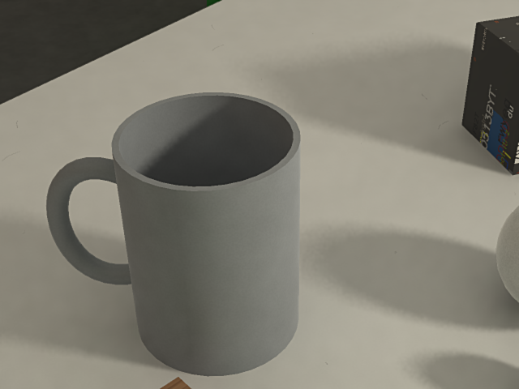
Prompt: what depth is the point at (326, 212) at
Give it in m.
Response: 0.467 meters or so.

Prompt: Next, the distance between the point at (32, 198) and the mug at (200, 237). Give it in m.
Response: Just about 0.198 meters.

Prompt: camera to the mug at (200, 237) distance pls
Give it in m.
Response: I'd say 0.321 meters.

